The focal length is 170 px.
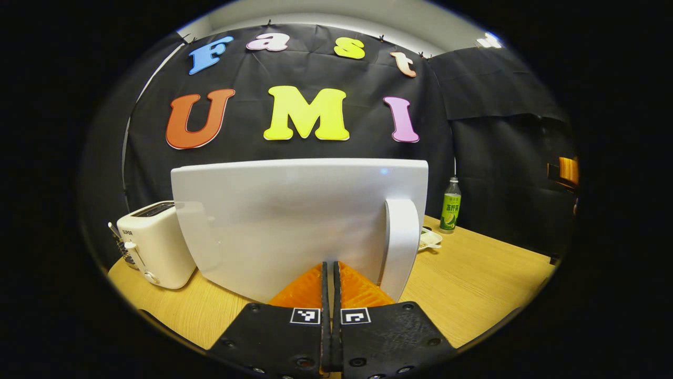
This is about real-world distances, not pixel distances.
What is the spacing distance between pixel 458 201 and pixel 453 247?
174mm

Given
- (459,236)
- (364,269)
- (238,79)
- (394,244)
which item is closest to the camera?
(394,244)

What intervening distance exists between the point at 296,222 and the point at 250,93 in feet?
2.32

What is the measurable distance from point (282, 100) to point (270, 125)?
0.14 meters

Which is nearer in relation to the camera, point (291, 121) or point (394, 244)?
point (394, 244)

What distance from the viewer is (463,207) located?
84.0 cm

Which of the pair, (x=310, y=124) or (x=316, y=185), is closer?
(x=316, y=185)

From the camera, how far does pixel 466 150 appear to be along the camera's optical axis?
0.78 m

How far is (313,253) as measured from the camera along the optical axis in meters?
0.14

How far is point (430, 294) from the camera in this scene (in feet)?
0.70

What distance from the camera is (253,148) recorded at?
1.842 ft

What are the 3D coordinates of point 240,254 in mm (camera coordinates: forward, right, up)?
(138, -94, -70)

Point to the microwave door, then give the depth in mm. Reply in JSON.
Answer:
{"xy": [300, 221], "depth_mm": 131}

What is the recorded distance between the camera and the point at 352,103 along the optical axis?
2.212 ft

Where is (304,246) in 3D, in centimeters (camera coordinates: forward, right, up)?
(13.5, -2.6, -5.2)

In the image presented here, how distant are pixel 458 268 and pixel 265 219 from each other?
0.41 metres

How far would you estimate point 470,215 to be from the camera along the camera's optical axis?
0.79m

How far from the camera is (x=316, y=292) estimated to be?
0.09 meters
